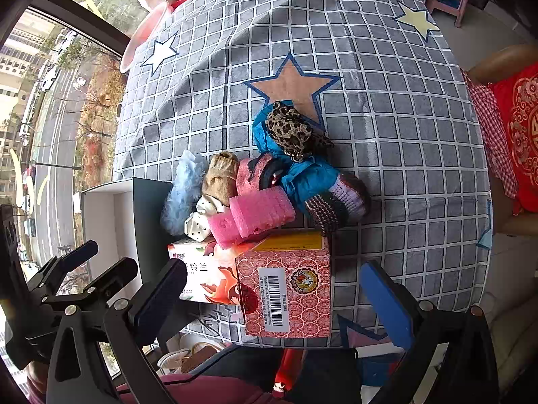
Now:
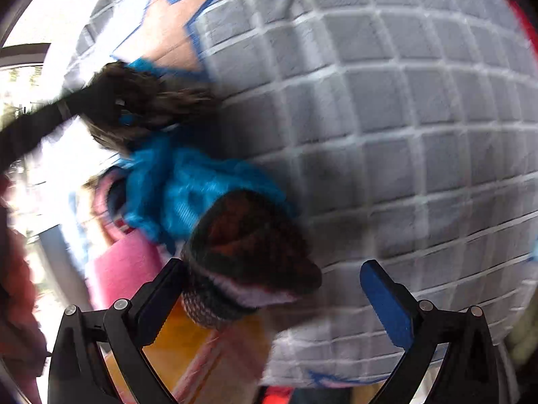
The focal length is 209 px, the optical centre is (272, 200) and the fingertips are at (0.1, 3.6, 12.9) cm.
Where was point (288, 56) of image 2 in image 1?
[359, 129]
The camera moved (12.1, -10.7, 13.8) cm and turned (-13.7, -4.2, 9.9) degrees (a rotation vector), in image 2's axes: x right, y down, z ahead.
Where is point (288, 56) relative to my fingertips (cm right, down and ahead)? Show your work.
In image 1: (359, 129)
Lens distortion: too large to triangulate
Depth by eye: about 11.1 cm
Right of the camera: about 1.0 cm
Down from the camera: about -9.3 cm
Offset = (right, down, depth) - fingertips = (1.0, -9.3, 11.1) - (0.1, 3.6, 12.9) = (0.9, -12.9, -1.8) cm
Between the fingers? no
